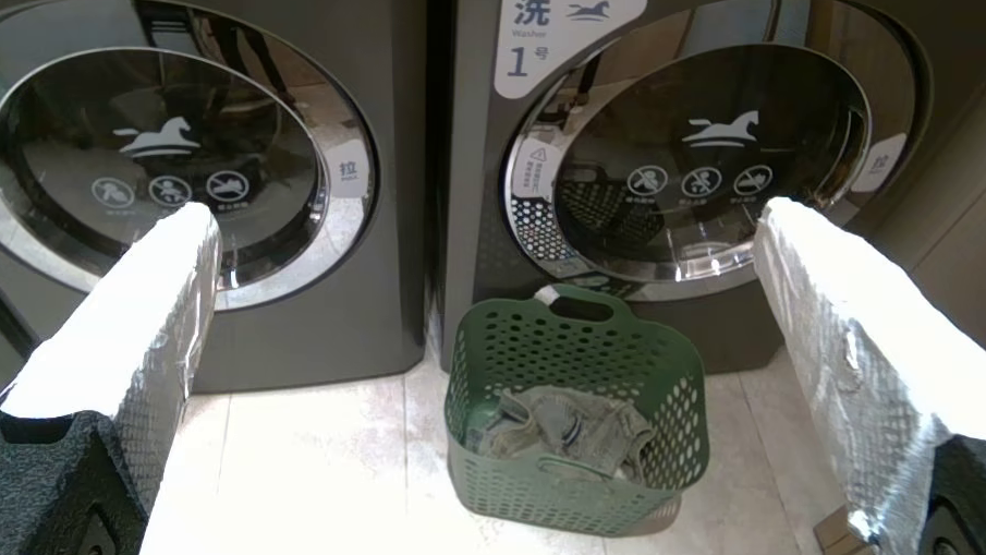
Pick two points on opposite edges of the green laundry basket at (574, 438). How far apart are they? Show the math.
Real size ≈ 39.6 cm
Endpoints: (560, 528), (599, 293)
Size in the image = √((599 − 560)² + (528 − 293)²) = 238 px
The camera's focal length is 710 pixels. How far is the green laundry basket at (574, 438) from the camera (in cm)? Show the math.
Distance from the camera = focal length × real size ÷ size in the image = 710 × 39.6 ÷ 238 = 118.1 cm
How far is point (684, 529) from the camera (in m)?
1.218
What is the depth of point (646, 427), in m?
1.232
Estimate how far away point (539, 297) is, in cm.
112.8
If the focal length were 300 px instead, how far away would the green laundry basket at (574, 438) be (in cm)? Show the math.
Distance from the camera = focal length × real size ÷ size in the image = 300 × 39.6 ÷ 238 = 49.9 cm
